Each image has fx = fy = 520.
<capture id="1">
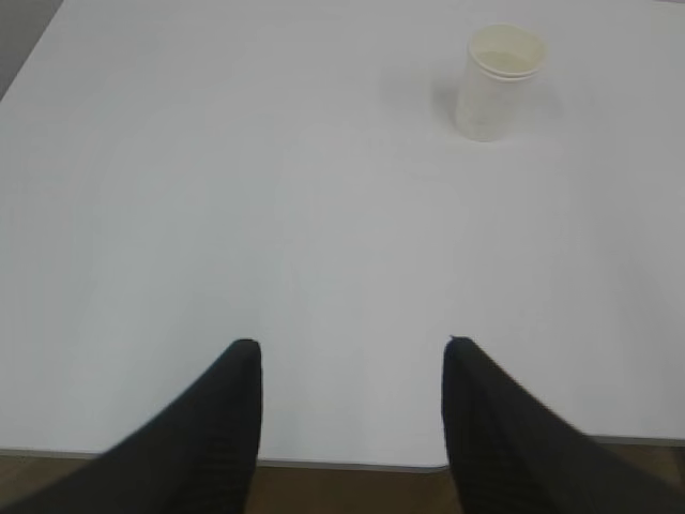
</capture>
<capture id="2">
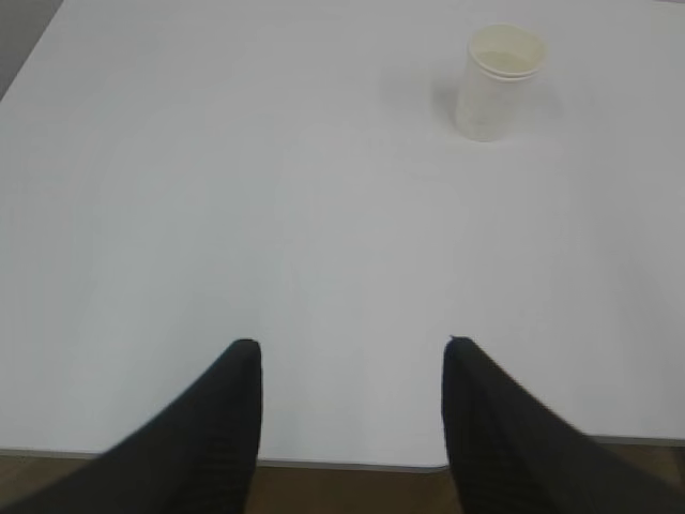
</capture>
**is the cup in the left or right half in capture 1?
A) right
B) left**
A

